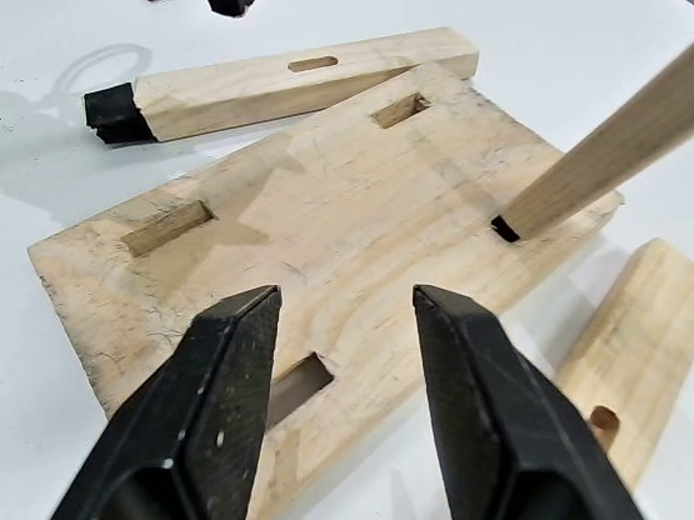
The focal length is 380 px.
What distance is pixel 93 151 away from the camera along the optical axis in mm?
226

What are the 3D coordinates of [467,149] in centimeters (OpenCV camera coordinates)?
(6.3, -5.8, 20.1)

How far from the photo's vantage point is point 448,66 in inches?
10.04

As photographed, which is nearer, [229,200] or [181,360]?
[181,360]

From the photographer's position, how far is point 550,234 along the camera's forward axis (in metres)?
0.175

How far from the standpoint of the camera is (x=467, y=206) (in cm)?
18.1

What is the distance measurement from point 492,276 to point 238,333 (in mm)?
122

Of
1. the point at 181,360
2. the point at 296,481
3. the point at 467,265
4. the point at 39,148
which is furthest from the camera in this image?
the point at 39,148

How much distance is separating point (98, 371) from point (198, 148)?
0.144 m

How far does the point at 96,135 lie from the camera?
0.214 metres

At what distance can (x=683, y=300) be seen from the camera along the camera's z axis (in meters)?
0.165

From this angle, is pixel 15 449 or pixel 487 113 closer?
pixel 15 449

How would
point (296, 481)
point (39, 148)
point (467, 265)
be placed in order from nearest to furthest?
point (296, 481) → point (467, 265) → point (39, 148)

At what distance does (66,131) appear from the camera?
23.3cm

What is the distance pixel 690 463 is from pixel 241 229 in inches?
8.30

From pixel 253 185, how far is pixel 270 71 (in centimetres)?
9.4

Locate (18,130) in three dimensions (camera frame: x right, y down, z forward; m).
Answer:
(-0.197, -0.078, 0.232)

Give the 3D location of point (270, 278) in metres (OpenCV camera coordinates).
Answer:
(-0.031, 0.008, 0.155)

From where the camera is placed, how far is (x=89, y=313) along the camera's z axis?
0.467 feet

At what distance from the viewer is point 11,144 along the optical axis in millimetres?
226

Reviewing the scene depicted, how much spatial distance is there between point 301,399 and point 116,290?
0.273 feet

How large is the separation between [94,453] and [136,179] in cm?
19.5

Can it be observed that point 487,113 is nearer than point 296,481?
No
